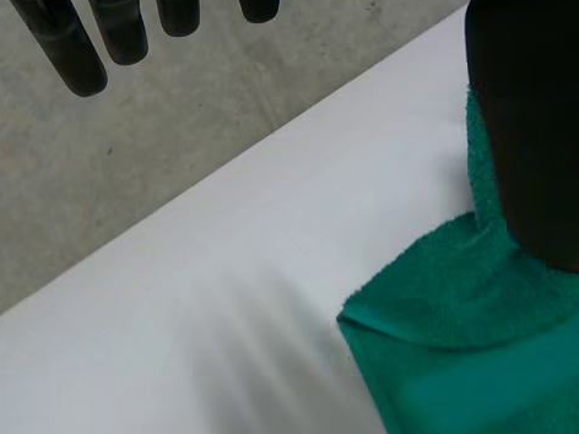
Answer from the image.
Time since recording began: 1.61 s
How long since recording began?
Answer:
1.61 s
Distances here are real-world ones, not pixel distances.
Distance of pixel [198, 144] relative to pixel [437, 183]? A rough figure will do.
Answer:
Around 35 cm.
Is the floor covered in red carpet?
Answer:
No, it's bare grey floor.
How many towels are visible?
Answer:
One.
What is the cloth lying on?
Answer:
A white surface.
